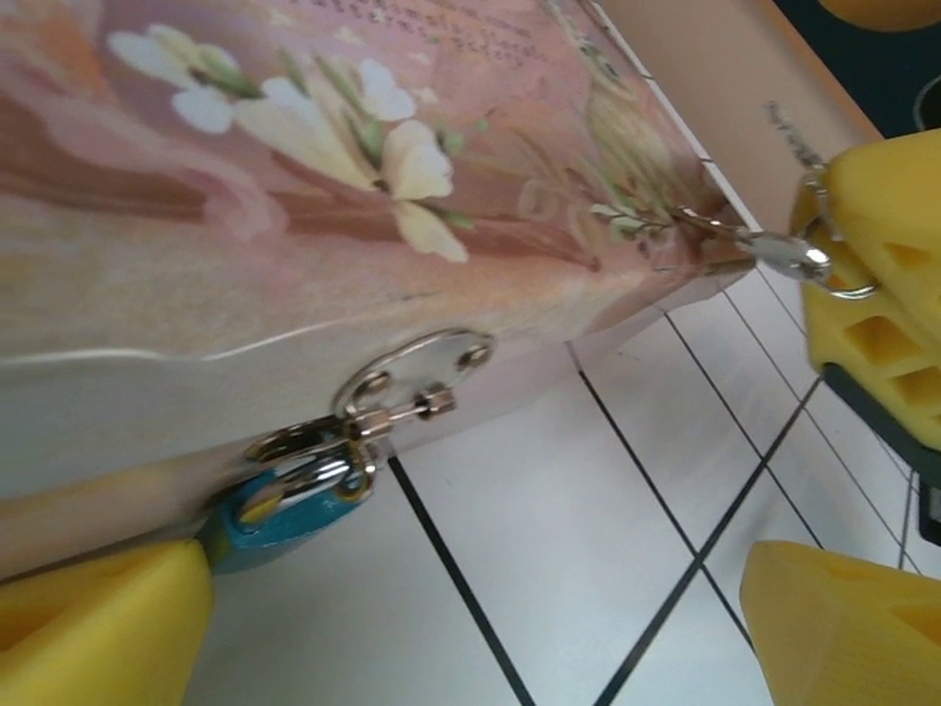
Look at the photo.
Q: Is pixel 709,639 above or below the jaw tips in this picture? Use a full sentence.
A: Pixel 709,639 appears below the jaw tips in the picture.
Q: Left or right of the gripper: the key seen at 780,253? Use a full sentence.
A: For alignment with the key seen at 780,253, the direction of travel is right.
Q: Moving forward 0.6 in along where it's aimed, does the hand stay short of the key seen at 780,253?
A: Yes.
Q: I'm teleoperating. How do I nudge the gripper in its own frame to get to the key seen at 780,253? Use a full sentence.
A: The hand-frame displacement from the fingertips to the key seen at 780,253 is 2.2 in to the right, 1.7 in up and 1.3 in forward.
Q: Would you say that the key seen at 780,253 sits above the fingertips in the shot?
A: Yes.
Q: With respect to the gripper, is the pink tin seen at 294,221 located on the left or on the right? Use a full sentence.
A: To center on the pink tin seen at 294,221, the arm must translate left.
